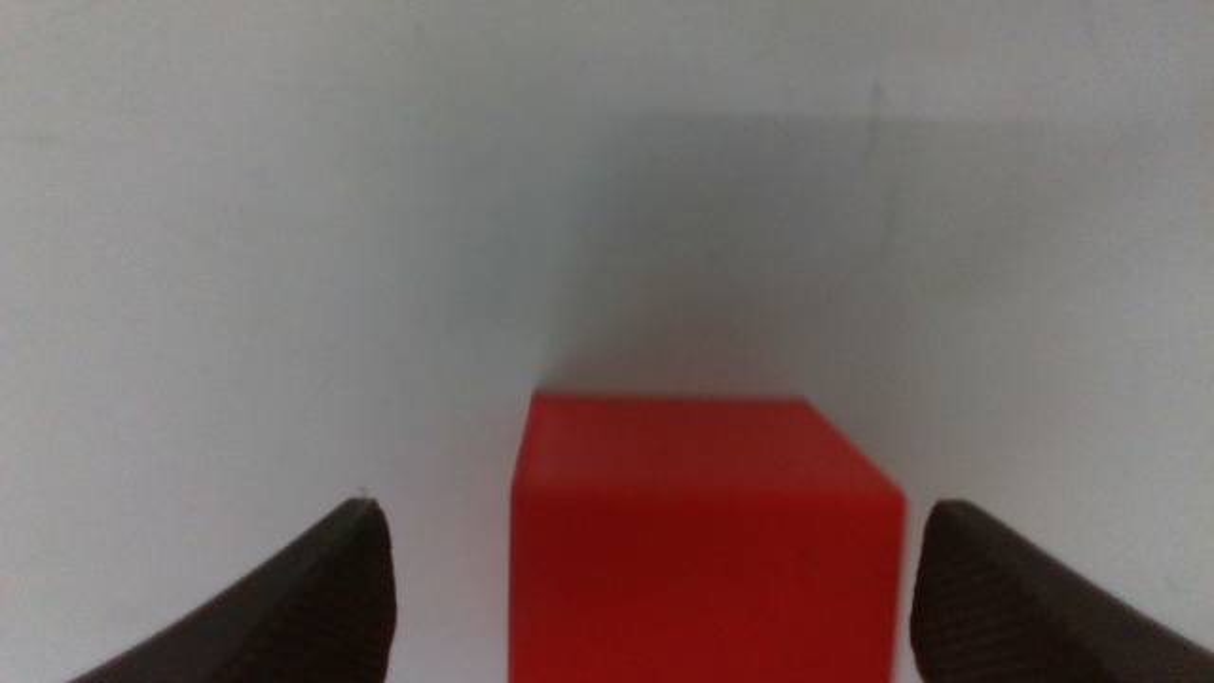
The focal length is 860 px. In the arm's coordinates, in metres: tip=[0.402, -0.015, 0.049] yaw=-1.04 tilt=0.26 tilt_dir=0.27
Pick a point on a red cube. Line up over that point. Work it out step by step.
Red cube: pixel (702, 532)
Spot straight below the gripper: (647, 577)
Offset right in the image ~ 0.006 m
Offset up in the image ~ 0.009 m
Image right, in the arm's axes = (cos(yaw), sin(yaw)) = (cos(-1.04), sin(-1.04)) = (0.506, -0.862)
Image up, in the arm's axes = (-sin(yaw), cos(yaw)) = (0.862, 0.506)
Move = offset right * image right + offset up * image up = 0.006 * (0.506, -0.862) + 0.009 * (0.862, 0.506) = (0.011, -0.001) m
New position = tip + move = (0.402, -0.015) + (0.011, -0.001) = (0.413, -0.016) m
Length of the move = sqrt(0.011**2 + (-0.001)**2) = 0.011 m
Lined up already (within 0.02 m)? 0.011 < 0.02, so yes
